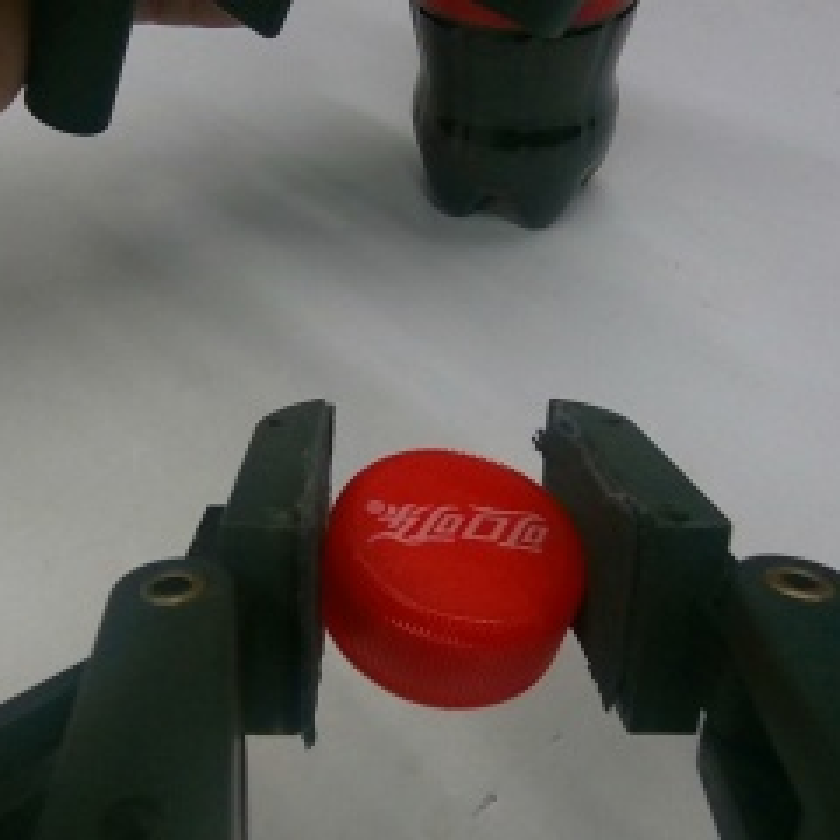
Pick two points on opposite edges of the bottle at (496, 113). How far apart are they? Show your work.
Physical size ≈ 5.7 cm
Edges: (414, 113), (614, 113)
Size in the image = 614 - 414 = 200 px
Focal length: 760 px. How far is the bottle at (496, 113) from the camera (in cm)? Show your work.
Distance = focal length * physical size / size in the image = 760 * 5.7 / 200 = 21.7 cm
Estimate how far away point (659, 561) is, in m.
0.067
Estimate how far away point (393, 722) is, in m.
0.153
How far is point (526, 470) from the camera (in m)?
0.185
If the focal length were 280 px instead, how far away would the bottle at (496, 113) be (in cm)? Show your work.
Distance = focal length * physical size / size in the image = 280 * 5.7 / 200 = 8.0 cm
